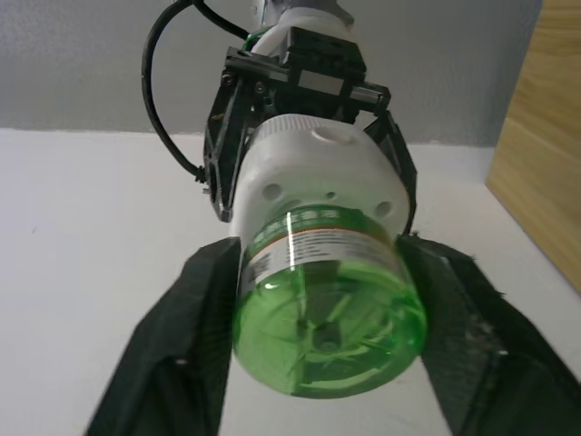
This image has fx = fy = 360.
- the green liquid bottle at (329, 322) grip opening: 4 centimetres
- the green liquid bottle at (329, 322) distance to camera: 8 centimetres
